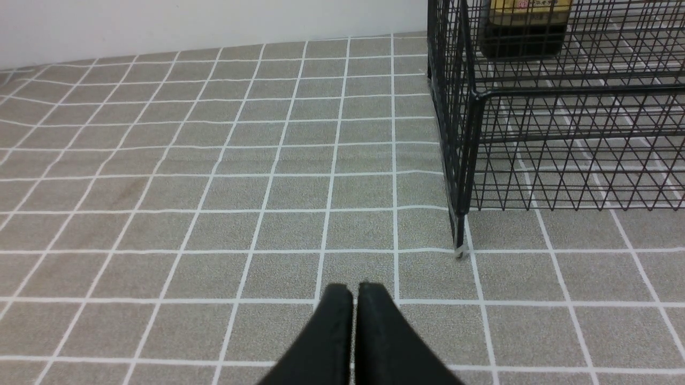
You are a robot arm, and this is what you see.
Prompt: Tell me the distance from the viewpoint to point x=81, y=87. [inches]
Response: 20.5 in.

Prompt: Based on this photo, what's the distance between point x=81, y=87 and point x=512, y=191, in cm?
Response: 45.2 cm.

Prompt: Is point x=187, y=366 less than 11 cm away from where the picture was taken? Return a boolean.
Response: False

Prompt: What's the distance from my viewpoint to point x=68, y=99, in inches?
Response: 19.7 in.

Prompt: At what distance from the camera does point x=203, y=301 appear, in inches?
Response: 11.6 in.

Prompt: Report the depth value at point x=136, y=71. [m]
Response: 0.536 m.

